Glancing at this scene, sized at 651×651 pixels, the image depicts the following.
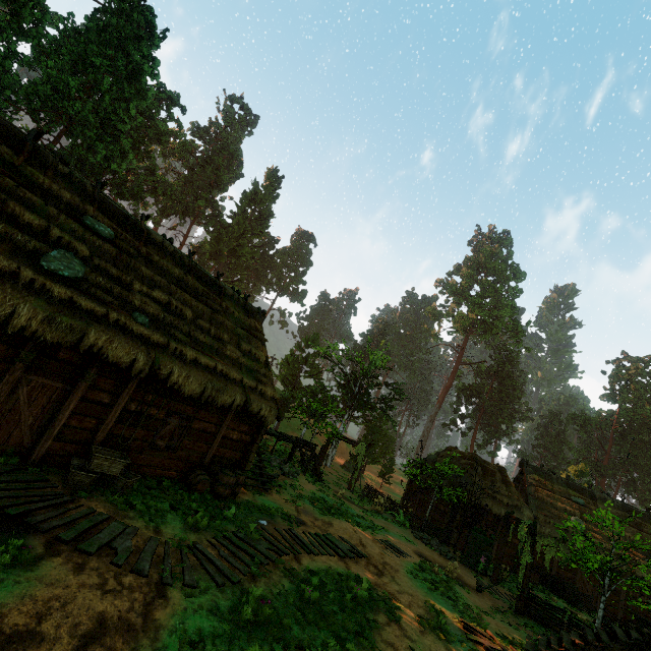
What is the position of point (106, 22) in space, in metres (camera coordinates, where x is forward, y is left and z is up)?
(27.33, 18.40, 25.41)

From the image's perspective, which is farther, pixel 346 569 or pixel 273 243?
pixel 273 243

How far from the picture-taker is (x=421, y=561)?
13.9m

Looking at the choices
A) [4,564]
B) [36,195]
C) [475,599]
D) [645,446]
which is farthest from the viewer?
[645,446]

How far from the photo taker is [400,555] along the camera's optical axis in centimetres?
1421

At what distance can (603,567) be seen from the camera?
11961mm

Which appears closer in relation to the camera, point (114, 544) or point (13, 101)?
point (114, 544)

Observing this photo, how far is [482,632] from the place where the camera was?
10078 millimetres

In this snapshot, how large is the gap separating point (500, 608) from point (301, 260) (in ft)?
179

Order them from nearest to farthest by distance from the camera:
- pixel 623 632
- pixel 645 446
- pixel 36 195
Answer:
pixel 36 195
pixel 623 632
pixel 645 446

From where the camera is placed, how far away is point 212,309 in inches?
551

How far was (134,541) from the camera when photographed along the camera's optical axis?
23.0 feet

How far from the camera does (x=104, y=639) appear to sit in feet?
15.7

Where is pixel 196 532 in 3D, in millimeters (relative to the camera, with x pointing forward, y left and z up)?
(8594, 3397, -5465)

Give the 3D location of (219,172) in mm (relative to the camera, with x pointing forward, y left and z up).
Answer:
(46531, 15195, 21884)

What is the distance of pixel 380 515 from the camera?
2155cm

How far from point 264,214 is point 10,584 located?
5420 cm

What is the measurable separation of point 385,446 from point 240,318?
35.5 meters

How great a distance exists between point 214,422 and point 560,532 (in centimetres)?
1552

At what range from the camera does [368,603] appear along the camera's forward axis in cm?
887

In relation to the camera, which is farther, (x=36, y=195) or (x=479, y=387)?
(x=479, y=387)

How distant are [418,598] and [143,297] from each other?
44.4 ft

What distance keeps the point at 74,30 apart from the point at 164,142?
13.8 metres
